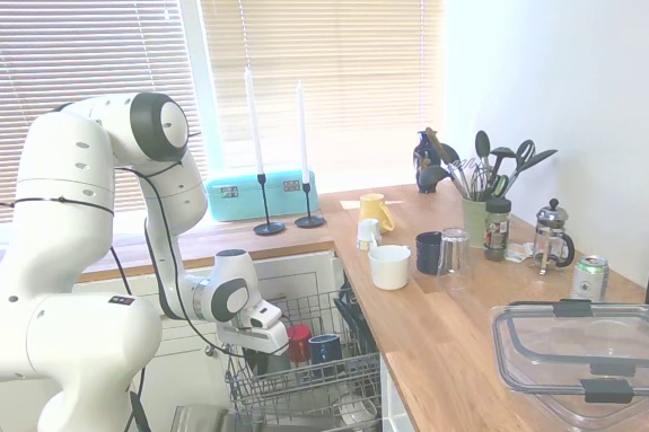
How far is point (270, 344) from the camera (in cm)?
104.3
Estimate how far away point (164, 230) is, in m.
0.832
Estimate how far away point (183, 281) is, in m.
0.930
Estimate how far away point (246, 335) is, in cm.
107.1
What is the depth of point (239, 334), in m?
1.082
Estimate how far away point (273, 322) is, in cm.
103.8
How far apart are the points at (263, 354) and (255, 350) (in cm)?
3.0
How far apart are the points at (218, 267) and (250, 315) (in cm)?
13.6
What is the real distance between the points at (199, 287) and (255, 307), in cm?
15.6
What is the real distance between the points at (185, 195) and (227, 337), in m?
0.453
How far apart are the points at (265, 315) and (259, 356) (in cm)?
13.9
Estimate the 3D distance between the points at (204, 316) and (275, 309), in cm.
17.6
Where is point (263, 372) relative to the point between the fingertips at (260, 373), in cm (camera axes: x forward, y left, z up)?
-0.9, -1.1, 0.5
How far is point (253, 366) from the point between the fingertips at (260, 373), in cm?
3.4
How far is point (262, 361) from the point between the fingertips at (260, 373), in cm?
4.8
